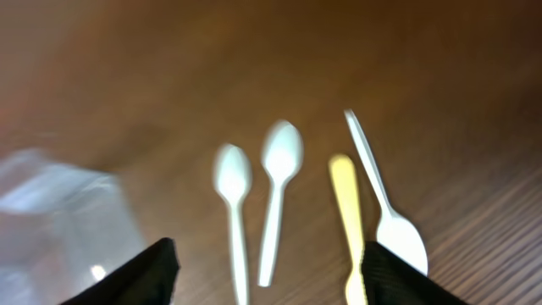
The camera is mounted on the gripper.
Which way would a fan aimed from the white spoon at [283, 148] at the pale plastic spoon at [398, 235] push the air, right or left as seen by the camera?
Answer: right
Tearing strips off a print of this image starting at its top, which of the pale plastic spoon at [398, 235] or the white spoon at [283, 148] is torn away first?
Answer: the white spoon
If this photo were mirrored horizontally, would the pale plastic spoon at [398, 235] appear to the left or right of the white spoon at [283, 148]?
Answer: left
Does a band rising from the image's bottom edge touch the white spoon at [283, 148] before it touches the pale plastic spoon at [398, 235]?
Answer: no
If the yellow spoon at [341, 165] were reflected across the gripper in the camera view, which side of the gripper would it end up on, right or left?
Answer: left
